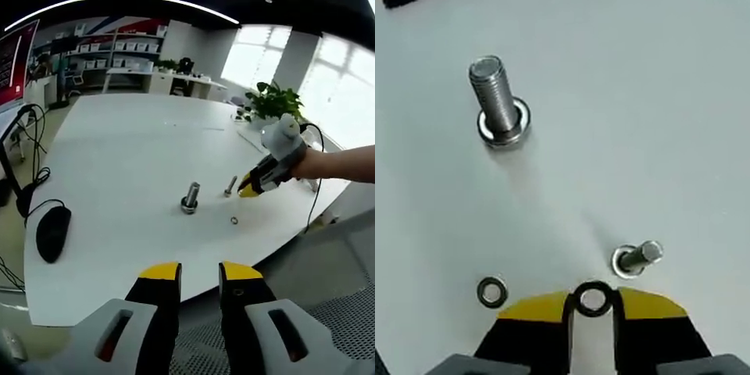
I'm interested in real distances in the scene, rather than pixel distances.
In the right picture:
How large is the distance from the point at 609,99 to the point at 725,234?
0.128 metres

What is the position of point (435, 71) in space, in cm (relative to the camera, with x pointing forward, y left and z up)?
(22.2, 11.5, 10.1)

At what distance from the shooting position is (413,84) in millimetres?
220

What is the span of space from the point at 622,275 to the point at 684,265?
0.133ft

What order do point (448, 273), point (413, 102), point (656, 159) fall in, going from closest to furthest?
point (448, 273) < point (656, 159) < point (413, 102)

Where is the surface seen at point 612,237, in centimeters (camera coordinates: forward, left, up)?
(17.1, -3.0, -3.1)

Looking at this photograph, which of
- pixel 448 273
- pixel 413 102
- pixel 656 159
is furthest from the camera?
pixel 413 102

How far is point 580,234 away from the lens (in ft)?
0.565

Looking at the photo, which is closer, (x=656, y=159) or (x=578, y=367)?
(x=578, y=367)

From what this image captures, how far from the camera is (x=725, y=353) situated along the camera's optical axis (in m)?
0.140

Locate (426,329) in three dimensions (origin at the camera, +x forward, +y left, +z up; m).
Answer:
(0.153, 0.089, -0.094)

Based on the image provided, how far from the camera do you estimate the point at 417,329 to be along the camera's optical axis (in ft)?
0.503

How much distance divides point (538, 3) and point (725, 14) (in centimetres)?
21.6

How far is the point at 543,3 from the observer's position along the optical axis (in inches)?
9.82

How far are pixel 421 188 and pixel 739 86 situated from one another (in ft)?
0.905

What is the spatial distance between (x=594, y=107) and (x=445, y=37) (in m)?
0.173

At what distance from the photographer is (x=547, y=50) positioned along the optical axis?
0.223 m

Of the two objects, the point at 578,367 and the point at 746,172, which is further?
the point at 746,172

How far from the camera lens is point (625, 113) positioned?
0.653 feet

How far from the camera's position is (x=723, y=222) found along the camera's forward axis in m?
0.169

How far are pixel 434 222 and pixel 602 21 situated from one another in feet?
0.742

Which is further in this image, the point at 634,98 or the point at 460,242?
the point at 634,98

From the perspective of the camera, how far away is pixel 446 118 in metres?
0.204
